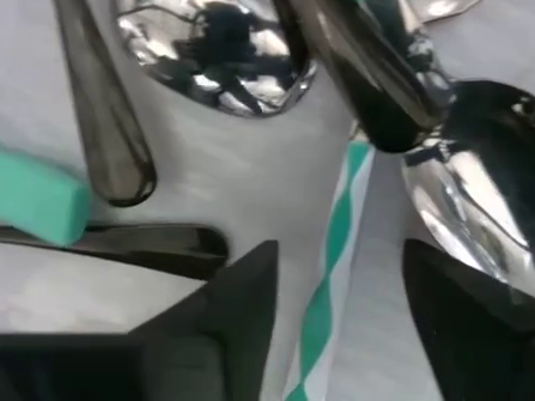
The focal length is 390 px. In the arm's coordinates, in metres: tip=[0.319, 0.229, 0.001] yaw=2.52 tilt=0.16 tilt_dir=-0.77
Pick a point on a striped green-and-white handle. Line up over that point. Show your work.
Striped green-and-white handle: pixel (339, 251)
Going straight down, the gripper lands at: (339, 252)
Gap right in the image ≈ 0.000 m
Gap up in the image ≈ 0.002 m
Image right, in the arm's axes = (cos(yaw), sin(yaw)) = (cos(2.52), sin(2.52)) = (-0.813, 0.582)
Image up, in the arm's axes = (-sin(yaw), cos(yaw)) = (-0.582, -0.813)
Move = gap right × image right + gap up × image up = 0.000 × (-0.813, 0.582) + 0.002 × (-0.582, -0.813) = (-0.001, -0.002) m
Goal = tip + move = (0.319, 0.229) + (-0.001, -0.002) = (0.318, 0.227) m
Distance to move = √((-0.001)² + (-0.002)²) = 0.002 m
Already lined up (within 0.02 m)? 0.002 < 0.02, so yes
